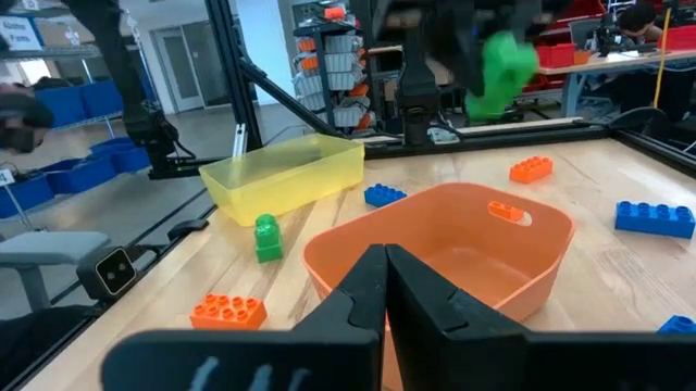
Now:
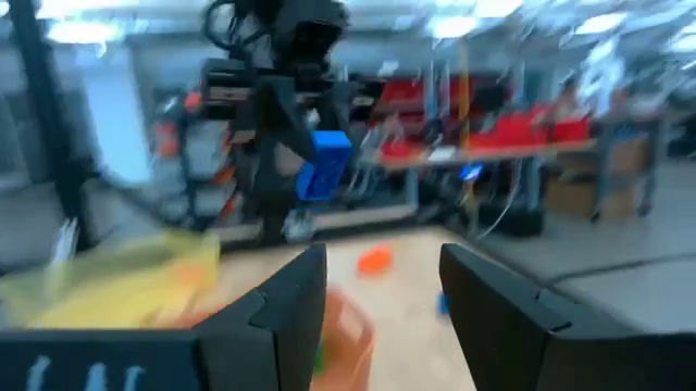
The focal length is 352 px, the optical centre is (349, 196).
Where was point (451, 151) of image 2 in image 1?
[636, 52]
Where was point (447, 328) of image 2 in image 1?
[622, 245]
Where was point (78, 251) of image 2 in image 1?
[249, 149]
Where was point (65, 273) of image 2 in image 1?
[242, 164]
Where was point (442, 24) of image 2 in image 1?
out of view
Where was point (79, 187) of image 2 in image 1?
[247, 92]
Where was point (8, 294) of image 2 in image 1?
[207, 177]
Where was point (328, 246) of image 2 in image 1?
[474, 154]
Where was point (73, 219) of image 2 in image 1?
[242, 124]
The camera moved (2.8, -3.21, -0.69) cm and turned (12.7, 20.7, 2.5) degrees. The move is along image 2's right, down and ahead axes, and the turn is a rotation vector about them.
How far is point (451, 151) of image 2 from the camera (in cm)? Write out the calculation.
Same point in image 1: (636, 52)
Lens distortion: small
Without the rotation = (636, 52) rotated by (-12.7, -20.7, -2.5) degrees = (454, 147)
Disparity in y = 147 - 151 = -4 px, too small to triangulate
Depth: about 285.5 cm
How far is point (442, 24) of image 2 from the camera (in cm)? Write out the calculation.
Same point in image 1: out of view, so can't triangulate
Depth: about 405.8 cm
